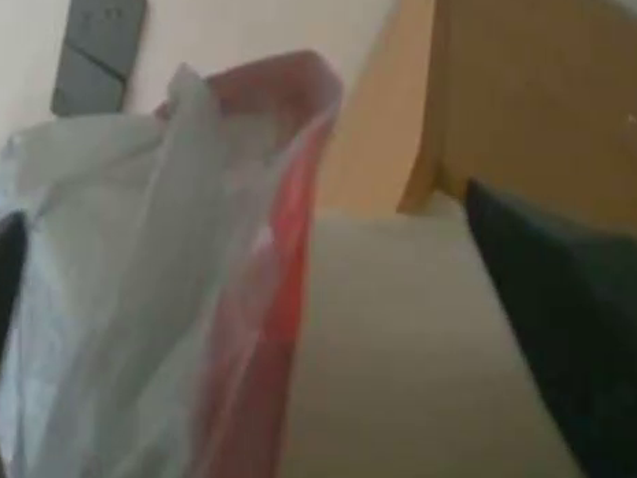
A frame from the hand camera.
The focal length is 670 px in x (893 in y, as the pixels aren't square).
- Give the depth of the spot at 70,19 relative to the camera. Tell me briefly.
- Depth: 74.1 centimetres.
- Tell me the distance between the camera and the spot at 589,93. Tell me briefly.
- The depth is 50.1 centimetres.
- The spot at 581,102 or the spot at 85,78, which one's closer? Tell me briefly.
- The spot at 581,102 is in front.
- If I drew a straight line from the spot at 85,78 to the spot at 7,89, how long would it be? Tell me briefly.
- About 12.1 centimetres apart.
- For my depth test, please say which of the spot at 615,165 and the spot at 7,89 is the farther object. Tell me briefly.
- That's the spot at 7,89.
